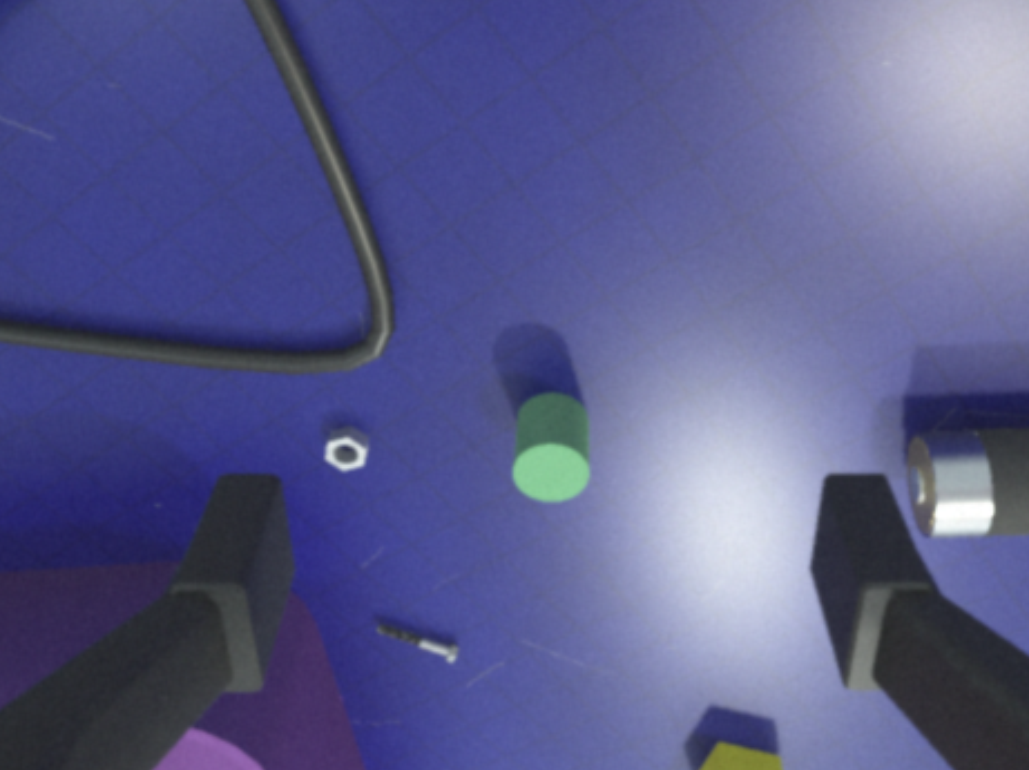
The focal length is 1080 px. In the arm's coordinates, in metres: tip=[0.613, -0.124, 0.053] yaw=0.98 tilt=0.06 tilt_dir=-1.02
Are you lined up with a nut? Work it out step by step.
Nut: pixel (347, 456)
Going straight down, the gripper lands at: (566, 137)
Error right in the image ≈ -0.056 m
Error up in the image ≈ -0.091 m
Image right, in the arm's axes = (cos(yaw), sin(yaw)) = (cos(0.98), sin(0.98)) = (0.557, 0.830)
Image up, in the arm's axes = (-sin(yaw), cos(yaw)) = (-0.830, 0.557)
Move = error right · image right + error up · image up = -0.056 · (0.557, 0.830) + (-0.091) · (-0.830, 0.557) = (0.044, -0.097) m
Goal = tip + move = (0.613, -0.124) + (0.044, -0.097) = (0.657, -0.221) m
Length of the move = √(0.044² + (-0.097)²) = 0.107 m
Lined up (within 0.02 m)? 0.107 ≥ 0.02, so no
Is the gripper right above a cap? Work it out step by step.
Cap: pixel (552, 447)
Going straight down, the gripper lands at: (566, 137)
Error right in the image ≈ -0.002 m
Error up in the image ≈ -0.071 m
Image right, in the arm's axes = (cos(yaw), sin(yaw)) = (cos(0.98), sin(0.98)) = (0.557, 0.830)
Image up, in the arm's axes = (-sin(yaw), cos(yaw)) = (-0.830, 0.557)
Move = error right · image right + error up · image up = -0.002 · (0.557, 0.830) + (-0.071) · (-0.830, 0.557) = (0.058, -0.041) m
Goal = tip + move = (0.613, -0.124) + (0.058, -0.041) = (0.671, -0.165) m
Length of the move = √(0.058² + (-0.041)²) = 0.071 m
Lined up (within 0.02 m)? 0.071 ≥ 0.02, so no
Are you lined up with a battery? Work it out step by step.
Battery: pixel (1027, 480)
Going straight down, the gripper lands at: (566, 137)
Error right in the image ≈ 0.110 m
Error up in the image ≈ -0.077 m
Image right, in the arm's axes = (cos(yaw), sin(yaw)) = (cos(0.98), sin(0.98)) = (0.557, 0.830)
Image up, in the arm's axes = (-sin(yaw), cos(yaw)) = (-0.830, 0.557)
Move = error right · image right + error up · image up = 0.110 · (0.557, 0.830) + (-0.077) · (-0.830, 0.557) = (0.125, 0.048) m
Goal = tip + move = (0.613, -0.124) + (0.125, 0.048) = (0.738, -0.076) m
Length of the move = √(0.125² + 0.048²) = 0.134 m
Lined up (within 0.02 m)? 0.134 ≥ 0.02, so no
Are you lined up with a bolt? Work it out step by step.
Bolt: pixel (420, 641)
Going straight down, the gripper lands at: (566, 137)
Error right in the image ≈ -0.041 m
Error up in the image ≈ -0.161 m
Image right, in the arm's axes = (cos(yaw), sin(yaw)) = (cos(0.98), sin(0.98)) = (0.557, 0.830)
Image up, in the arm's axes = (-sin(yaw), cos(yaw)) = (-0.830, 0.557)
Move = error right · image right + error up · image up = -0.041 · (0.557, 0.830) + (-0.161) · (-0.830, 0.557) = (0.111, -0.124) m
Goal = tip + move = (0.613, -0.124) + (0.111, -0.124) = (0.724, -0.248) m
Length of the move = √(0.111² + (-0.124)²) = 0.166 m
Lined up (within 0.02 m)? 0.166 ≥ 0.02, so no
